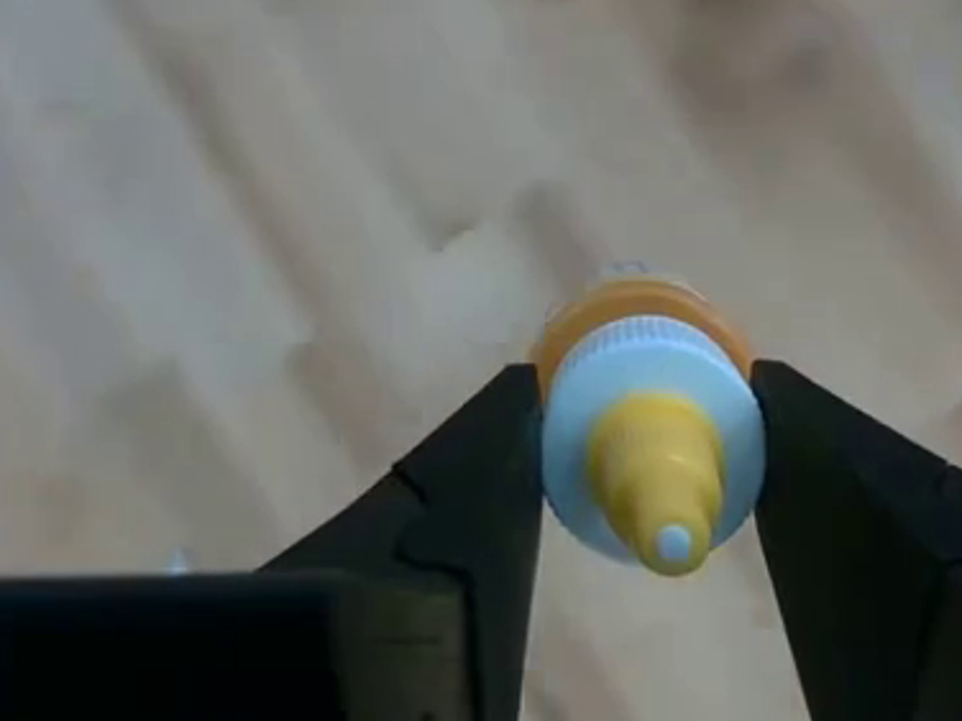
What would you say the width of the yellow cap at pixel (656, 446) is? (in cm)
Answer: 1.4 cm
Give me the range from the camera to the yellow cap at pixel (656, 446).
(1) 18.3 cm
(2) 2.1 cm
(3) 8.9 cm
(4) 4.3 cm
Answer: (3)
